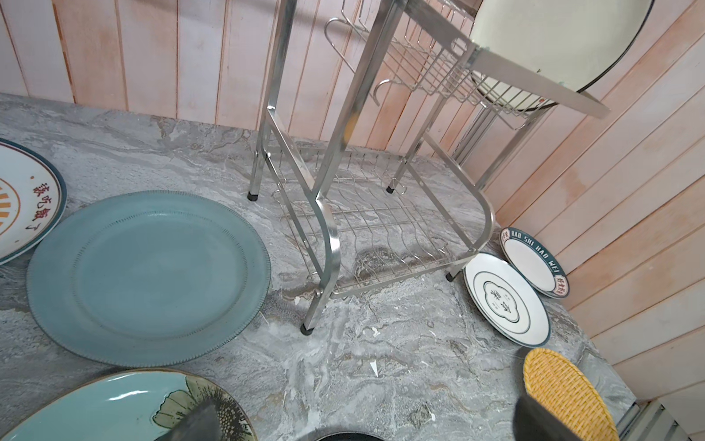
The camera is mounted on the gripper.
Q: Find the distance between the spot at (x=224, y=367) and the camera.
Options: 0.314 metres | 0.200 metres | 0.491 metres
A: 0.314 metres
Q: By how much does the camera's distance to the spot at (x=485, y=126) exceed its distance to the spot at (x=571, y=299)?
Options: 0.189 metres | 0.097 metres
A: 0.189 metres
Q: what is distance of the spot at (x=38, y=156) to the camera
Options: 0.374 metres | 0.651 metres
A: 0.374 metres
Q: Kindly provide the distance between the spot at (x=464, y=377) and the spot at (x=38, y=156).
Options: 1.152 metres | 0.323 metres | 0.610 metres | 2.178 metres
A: 0.610 metres
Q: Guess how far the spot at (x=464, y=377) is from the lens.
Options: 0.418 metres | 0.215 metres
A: 0.418 metres
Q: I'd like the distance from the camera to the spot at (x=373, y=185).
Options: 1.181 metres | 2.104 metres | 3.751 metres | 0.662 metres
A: 0.662 metres
